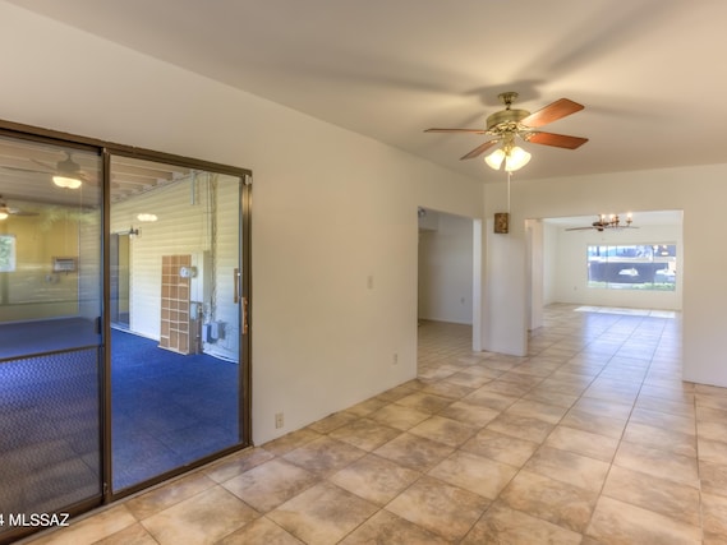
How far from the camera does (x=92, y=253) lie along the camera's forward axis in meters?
2.37

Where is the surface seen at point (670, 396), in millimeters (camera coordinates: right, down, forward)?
(3349, 1353, 4315)

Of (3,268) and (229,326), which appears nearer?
(3,268)

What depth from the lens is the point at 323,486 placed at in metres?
2.58

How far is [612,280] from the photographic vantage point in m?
12.7

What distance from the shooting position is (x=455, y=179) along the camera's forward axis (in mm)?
5509

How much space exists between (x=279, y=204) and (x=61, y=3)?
1.68m

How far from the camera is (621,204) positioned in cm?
533

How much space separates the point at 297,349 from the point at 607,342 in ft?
20.3

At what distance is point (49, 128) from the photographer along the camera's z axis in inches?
82.7

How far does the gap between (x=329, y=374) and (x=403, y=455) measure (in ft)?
3.38

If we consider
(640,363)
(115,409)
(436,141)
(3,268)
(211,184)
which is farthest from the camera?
(640,363)

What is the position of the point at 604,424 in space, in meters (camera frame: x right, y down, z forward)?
(2.18, 1.37, 3.58)

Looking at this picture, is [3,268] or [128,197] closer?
[3,268]

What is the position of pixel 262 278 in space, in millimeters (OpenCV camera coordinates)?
(-787, 50, 3116)

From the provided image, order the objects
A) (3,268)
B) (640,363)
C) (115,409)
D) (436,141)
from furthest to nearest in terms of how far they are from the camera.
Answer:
(640,363) > (436,141) > (115,409) > (3,268)

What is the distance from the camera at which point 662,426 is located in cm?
352

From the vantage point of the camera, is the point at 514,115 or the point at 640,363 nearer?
the point at 514,115

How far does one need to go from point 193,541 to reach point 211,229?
213 centimetres

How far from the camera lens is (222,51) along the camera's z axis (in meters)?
2.40

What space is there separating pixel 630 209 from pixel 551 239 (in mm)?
8483

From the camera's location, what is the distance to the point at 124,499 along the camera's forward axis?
2405 mm

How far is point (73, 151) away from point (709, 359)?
6.56 m
